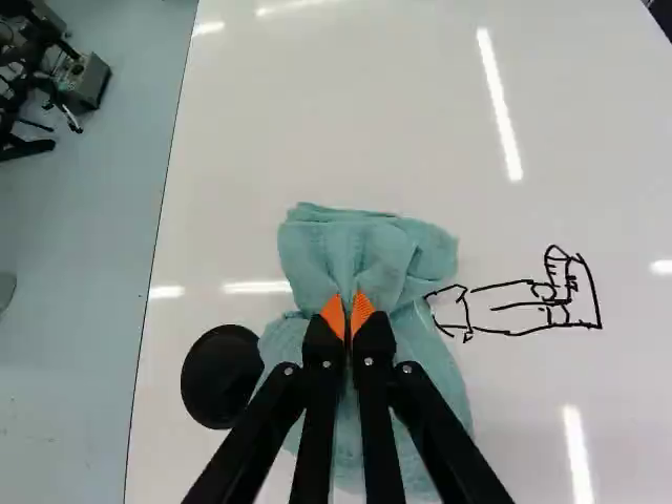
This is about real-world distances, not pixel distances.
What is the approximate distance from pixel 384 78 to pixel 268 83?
139 millimetres

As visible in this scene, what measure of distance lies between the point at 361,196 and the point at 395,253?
8.3 cm

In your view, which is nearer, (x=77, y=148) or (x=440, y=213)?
(x=440, y=213)

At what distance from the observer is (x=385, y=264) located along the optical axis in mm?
184

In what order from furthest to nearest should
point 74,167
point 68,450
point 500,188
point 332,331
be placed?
point 74,167 > point 68,450 > point 500,188 > point 332,331

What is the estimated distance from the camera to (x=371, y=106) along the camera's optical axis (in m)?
0.271

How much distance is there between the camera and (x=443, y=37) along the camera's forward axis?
28.5 cm

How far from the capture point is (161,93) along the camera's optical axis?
1.511 metres

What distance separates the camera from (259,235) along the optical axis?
0.246 metres

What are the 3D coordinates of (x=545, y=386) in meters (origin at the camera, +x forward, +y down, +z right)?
(0.177, 0.089, 0.143)

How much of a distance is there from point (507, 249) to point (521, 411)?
122 millimetres

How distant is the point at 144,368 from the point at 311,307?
0.170m

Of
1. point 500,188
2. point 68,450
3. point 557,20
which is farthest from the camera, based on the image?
point 68,450

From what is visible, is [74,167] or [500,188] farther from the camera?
[74,167]

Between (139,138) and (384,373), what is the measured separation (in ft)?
6.464

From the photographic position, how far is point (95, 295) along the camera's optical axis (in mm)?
1203

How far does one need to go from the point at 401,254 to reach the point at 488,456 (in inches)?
5.95

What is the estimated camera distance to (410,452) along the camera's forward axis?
0.147 m

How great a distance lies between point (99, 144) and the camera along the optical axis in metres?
1.496

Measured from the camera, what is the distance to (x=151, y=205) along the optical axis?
4.258 ft

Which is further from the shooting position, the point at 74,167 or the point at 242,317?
the point at 74,167

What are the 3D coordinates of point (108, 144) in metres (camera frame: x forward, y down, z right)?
(1.478, -0.710, -1.434)

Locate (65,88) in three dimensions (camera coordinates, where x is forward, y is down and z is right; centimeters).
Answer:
(144.3, -105.8, -171.2)
